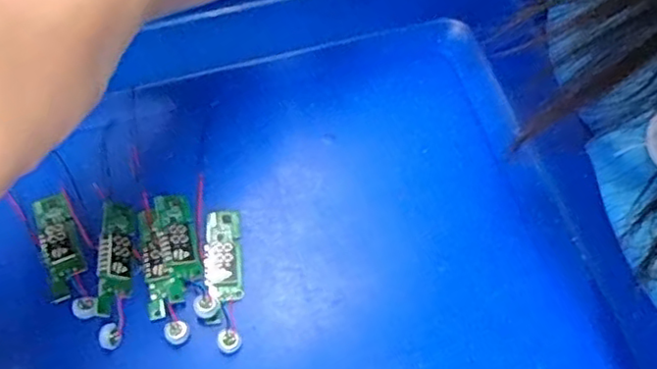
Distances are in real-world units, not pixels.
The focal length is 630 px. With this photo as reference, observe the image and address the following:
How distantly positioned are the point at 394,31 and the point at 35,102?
16.9 cm

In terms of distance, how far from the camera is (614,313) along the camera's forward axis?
225 millimetres

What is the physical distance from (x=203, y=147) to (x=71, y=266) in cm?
6.6

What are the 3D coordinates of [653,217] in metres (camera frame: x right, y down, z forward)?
(0.091, 0.009, 0.176)

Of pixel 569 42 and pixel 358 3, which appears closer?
pixel 569 42

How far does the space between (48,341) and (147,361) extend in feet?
0.111

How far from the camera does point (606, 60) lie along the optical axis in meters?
0.200

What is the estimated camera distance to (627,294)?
0.226 metres

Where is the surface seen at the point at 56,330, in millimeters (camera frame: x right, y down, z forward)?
(-93, 50, 217)

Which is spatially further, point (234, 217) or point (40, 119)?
point (234, 217)

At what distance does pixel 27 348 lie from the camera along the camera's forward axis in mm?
213

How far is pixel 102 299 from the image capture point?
213 millimetres

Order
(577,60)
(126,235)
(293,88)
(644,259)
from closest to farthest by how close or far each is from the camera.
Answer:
(644,259), (577,60), (126,235), (293,88)

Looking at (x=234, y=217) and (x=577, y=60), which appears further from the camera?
(x=234, y=217)

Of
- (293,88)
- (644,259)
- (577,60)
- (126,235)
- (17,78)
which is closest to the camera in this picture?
(17,78)

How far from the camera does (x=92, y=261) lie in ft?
0.738

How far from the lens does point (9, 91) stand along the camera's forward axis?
5.71 inches

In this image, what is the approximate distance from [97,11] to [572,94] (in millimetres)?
148

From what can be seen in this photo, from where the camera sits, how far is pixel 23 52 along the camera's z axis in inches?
5.73

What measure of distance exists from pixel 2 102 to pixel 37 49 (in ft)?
0.048

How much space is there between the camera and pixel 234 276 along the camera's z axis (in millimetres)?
225

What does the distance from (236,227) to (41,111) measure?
0.096 m

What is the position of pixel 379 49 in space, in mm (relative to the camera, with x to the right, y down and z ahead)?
(22, -59, 277)
